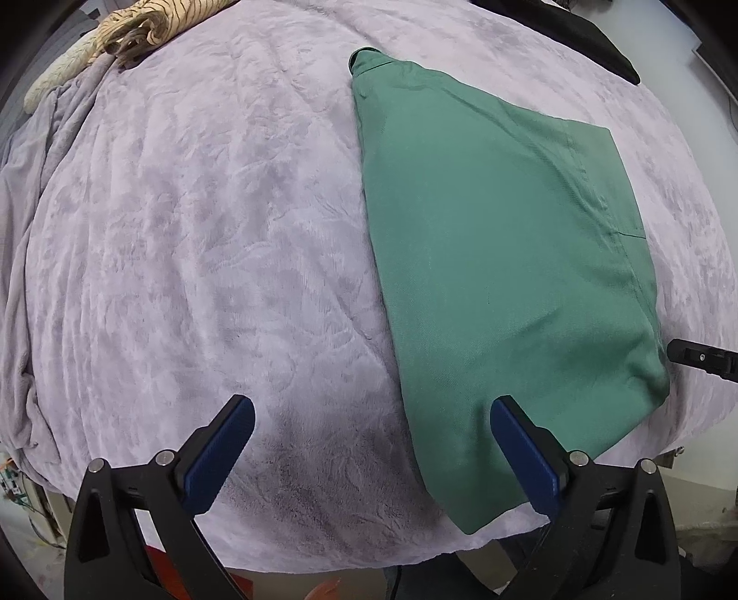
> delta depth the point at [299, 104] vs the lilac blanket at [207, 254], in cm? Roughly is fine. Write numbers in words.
Four centimetres
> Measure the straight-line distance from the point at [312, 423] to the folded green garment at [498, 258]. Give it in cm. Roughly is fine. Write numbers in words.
Fourteen centimetres
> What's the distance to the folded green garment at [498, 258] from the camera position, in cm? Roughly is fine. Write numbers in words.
Fourteen centimetres
